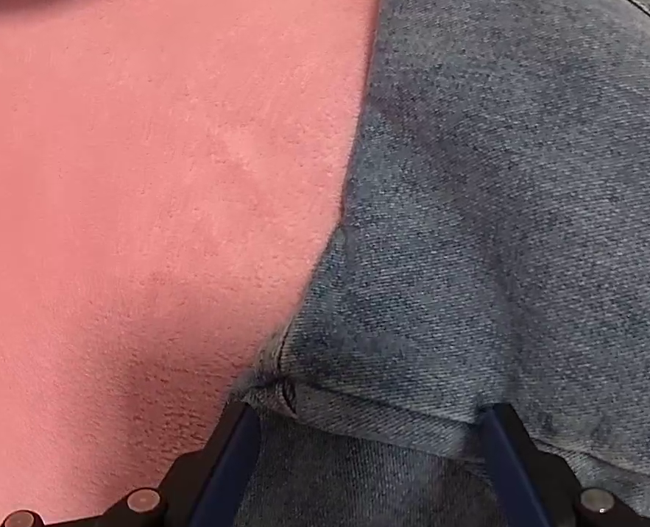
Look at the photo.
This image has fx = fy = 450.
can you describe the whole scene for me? a faded blue denim item covers the right side of the view, with a folded or hemmed edge running across its lower part. the left side is a plush pink fabric surface. two black and dark blue gripper fingers reach in from the bottom.
Please compute the straight-line distance between the spot at 230,79 and the pink bed cover located at 57,164. Roughly is fine. Roughly 4 inches in a straight line.
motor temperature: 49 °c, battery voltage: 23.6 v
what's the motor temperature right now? 49 °c
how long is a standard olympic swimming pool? an olympic swimming pool is 50 metres long.
what's the real distance the spot at 140,39 to the spot at 87,311
Roughly is fine. Estimated: 5 inches.
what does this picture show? a close-up of a piece of blue denim lying on a soft pink surface, with two dark gripper fingers at the bottom edge.
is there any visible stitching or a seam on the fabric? yes, there is
